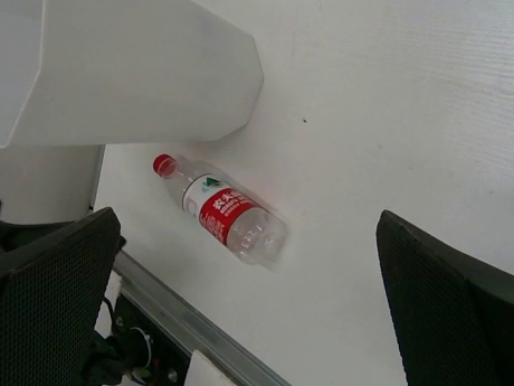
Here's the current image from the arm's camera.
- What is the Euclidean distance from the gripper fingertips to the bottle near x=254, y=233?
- around 0.362 m
